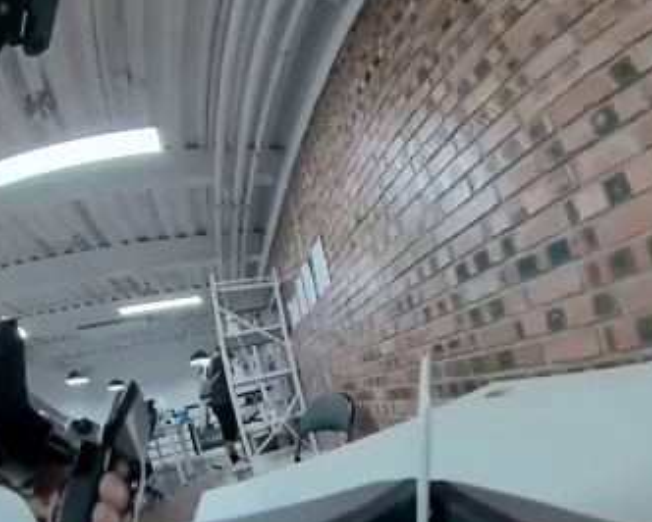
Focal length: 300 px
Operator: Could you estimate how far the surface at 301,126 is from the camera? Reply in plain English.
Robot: 202.3 cm.
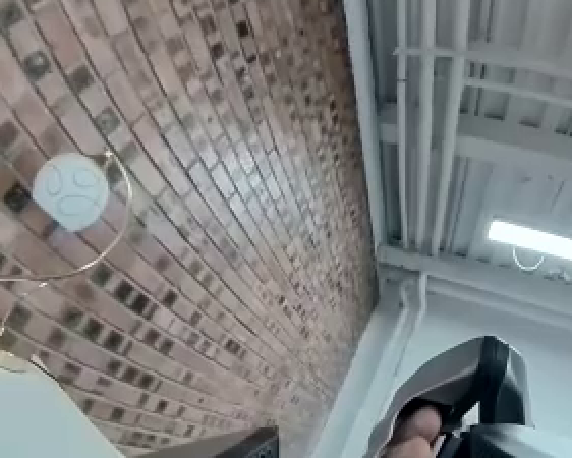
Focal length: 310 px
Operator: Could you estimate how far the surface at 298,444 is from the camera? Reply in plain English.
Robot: 210.7 cm.
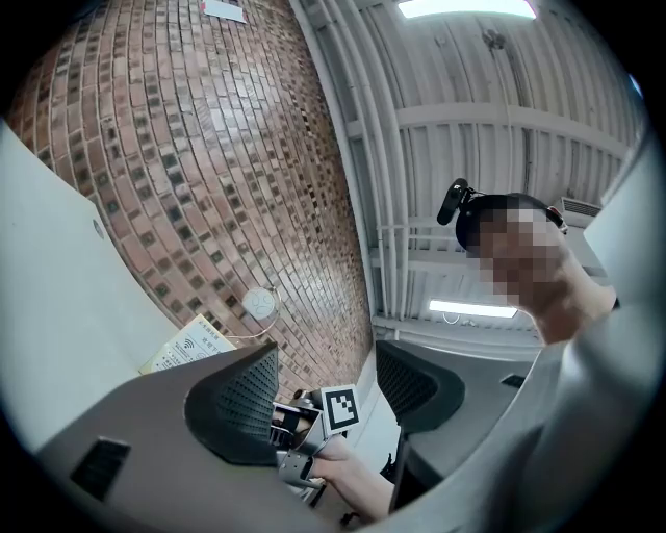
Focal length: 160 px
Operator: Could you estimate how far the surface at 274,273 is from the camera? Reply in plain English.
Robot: 82.8 cm.
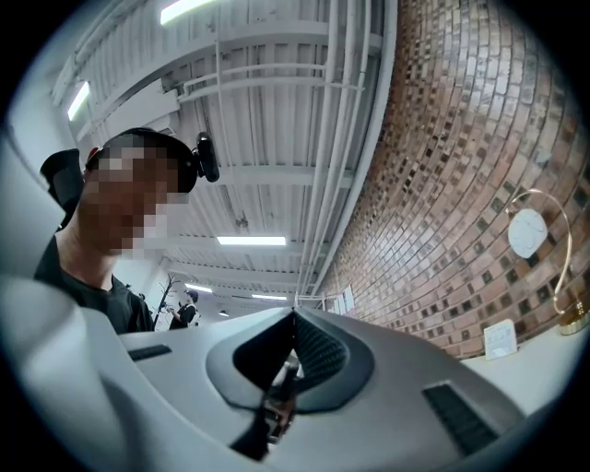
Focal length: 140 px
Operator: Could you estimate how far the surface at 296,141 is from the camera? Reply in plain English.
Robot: 165.3 cm.
